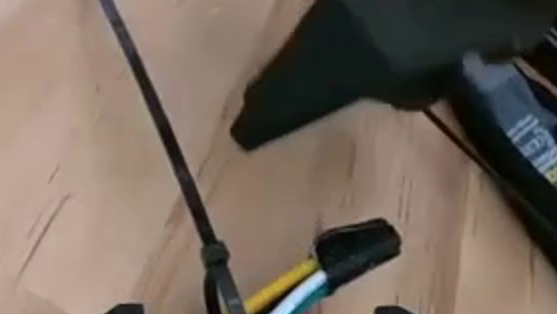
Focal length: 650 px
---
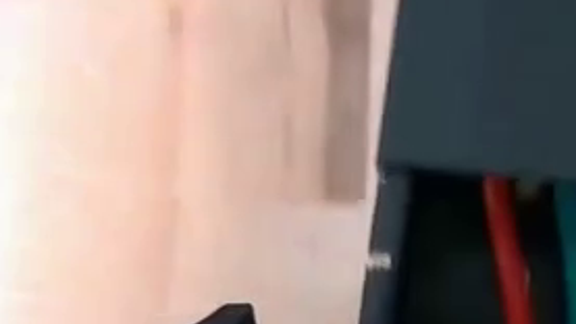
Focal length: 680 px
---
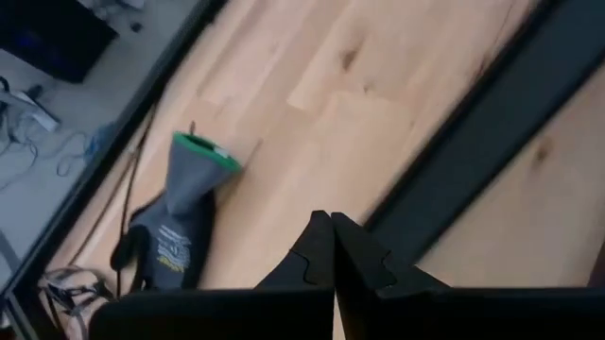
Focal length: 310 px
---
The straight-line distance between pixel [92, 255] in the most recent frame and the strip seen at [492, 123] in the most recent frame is 442mm.
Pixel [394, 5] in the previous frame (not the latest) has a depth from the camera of 155mm.
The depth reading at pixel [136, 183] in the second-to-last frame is 161mm.
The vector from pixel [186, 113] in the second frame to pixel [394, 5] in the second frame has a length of 53mm.
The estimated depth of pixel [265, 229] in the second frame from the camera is 150mm.
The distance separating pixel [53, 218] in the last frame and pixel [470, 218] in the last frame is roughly 467mm.
